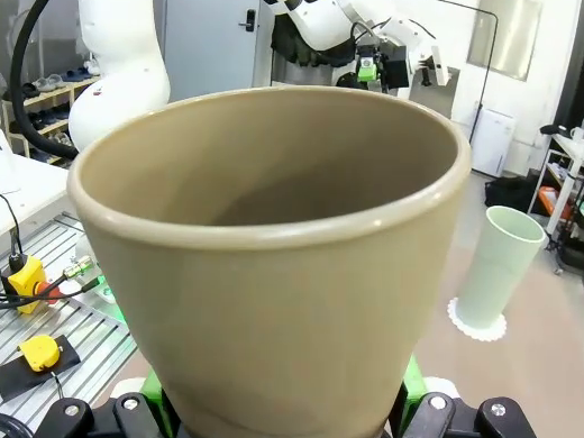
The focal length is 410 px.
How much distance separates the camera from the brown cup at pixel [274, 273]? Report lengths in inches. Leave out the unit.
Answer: 2.2
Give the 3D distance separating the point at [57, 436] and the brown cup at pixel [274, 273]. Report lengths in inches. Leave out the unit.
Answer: 2.9
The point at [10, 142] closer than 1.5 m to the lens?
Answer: No.
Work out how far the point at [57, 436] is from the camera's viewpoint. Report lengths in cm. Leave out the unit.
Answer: 7.7
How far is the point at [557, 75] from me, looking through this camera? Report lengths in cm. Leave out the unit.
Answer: 309.5
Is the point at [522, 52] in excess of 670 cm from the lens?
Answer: No.
